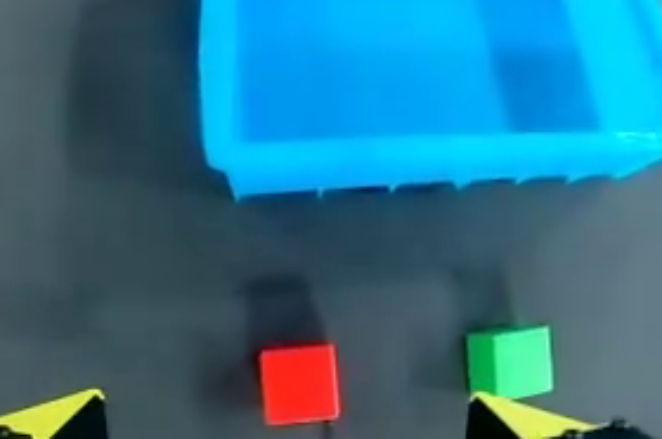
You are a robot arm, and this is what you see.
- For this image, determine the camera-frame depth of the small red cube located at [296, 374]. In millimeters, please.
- around 187 millimeters
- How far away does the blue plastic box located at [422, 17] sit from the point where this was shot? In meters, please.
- around 0.251 meters
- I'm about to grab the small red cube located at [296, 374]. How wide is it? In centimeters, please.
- around 2.9 centimeters
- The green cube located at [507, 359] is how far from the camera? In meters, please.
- around 0.190 meters
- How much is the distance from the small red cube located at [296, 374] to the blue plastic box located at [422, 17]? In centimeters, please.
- around 19.6 centimeters
